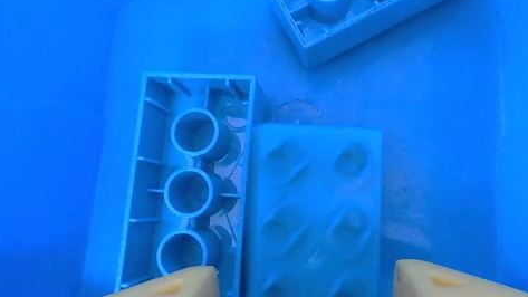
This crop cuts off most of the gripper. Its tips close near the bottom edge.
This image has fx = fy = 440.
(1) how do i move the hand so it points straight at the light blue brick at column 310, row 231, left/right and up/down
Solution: right: 0.1 cm and up: 0.7 cm
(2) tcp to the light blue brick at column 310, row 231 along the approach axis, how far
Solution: approx. 0.8 cm
